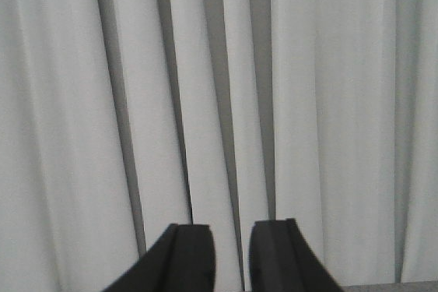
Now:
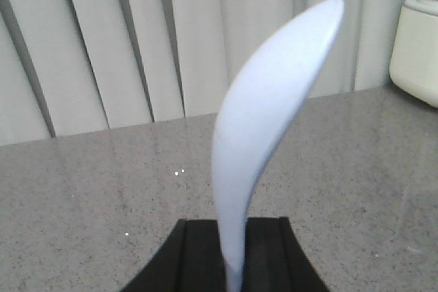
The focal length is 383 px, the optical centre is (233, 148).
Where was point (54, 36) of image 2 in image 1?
[168, 207]
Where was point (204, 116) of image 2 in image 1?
hidden
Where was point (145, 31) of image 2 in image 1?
[247, 206]
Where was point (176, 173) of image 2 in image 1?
out of view
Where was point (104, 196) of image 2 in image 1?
out of view
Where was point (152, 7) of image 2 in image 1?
[257, 186]
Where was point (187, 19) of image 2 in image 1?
[288, 198]
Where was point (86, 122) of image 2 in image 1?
hidden
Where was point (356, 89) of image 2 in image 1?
out of view
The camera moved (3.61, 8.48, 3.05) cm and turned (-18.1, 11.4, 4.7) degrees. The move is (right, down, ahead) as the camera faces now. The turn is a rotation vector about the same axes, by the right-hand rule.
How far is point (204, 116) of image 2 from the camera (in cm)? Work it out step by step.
In image 1: hidden, so can't triangulate
Depth ≈ 74.4 cm
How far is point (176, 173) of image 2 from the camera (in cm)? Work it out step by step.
In image 1: out of view, so can't triangulate
Depth ≈ 58.8 cm
